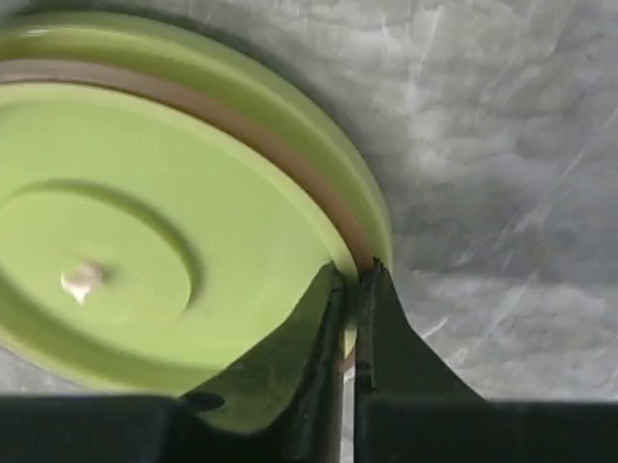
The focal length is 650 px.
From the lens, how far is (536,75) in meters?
0.113

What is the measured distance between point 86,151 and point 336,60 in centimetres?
5.4

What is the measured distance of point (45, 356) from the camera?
186mm

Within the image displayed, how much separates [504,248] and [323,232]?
44 millimetres

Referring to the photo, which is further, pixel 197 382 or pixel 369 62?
pixel 197 382

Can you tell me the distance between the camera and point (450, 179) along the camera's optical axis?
0.442ft

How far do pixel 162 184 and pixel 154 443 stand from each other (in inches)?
4.25

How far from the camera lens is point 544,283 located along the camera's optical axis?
0.148 meters

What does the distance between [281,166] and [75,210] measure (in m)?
0.053

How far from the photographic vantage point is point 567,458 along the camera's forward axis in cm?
3.1

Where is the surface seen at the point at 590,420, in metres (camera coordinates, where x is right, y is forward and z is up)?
(0.014, 0.032, -0.010)

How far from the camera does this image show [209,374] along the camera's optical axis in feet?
0.613

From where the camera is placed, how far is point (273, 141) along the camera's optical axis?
0.120 meters

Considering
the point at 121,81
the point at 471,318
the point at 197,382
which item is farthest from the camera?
the point at 197,382

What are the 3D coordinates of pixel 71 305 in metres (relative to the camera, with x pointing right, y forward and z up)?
(-0.060, 0.173, -0.018)

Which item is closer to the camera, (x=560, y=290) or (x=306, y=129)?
(x=306, y=129)

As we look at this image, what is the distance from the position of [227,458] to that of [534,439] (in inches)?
0.86

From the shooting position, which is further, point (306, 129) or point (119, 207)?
point (119, 207)

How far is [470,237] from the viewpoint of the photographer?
14.4cm

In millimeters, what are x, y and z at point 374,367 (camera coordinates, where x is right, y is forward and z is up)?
(9, 87, -18)

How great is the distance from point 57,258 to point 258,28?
77mm

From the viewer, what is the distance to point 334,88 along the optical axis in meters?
0.127

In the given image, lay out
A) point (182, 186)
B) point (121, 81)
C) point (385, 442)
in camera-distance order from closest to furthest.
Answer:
point (385, 442), point (121, 81), point (182, 186)
